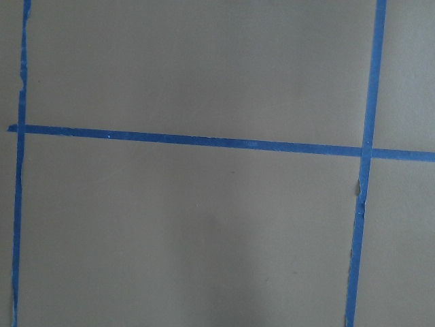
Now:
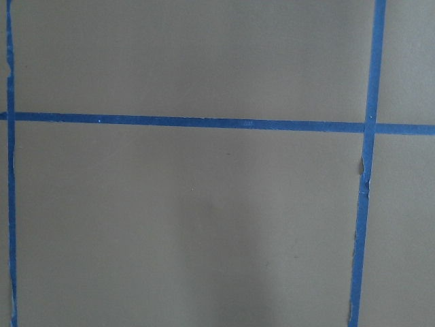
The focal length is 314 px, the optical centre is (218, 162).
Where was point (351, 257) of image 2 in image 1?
[347, 274]
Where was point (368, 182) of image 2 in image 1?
[363, 203]
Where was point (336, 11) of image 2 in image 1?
[337, 43]
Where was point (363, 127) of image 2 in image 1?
[360, 151]
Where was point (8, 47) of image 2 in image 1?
[22, 62]
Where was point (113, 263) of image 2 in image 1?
[116, 275]
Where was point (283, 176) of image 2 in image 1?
[284, 195]
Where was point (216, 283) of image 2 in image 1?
[217, 296]
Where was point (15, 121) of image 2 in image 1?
[26, 134]
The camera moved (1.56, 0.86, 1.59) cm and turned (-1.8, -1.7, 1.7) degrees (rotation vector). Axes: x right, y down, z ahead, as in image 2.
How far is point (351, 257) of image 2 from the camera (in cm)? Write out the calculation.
In image 1: (347, 274)
Lens distortion: small
Corrected for the turn = (347, 274) rotated by (1.8, 1.7, -1.7) degrees = (360, 260)
Shift in x = 360 - 351 = 9 px, too small to triangulate
Estimated depth ~ 32.7 cm
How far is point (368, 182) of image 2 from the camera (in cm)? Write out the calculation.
In image 1: (363, 203)
Lens distortion: small
Corrected for the turn = (363, 203) rotated by (1.8, 1.7, -1.7) degrees = (375, 189)
Shift in x = 375 - 368 = 7 px, too small to triangulate
Estimated depth ~ 31.8 cm
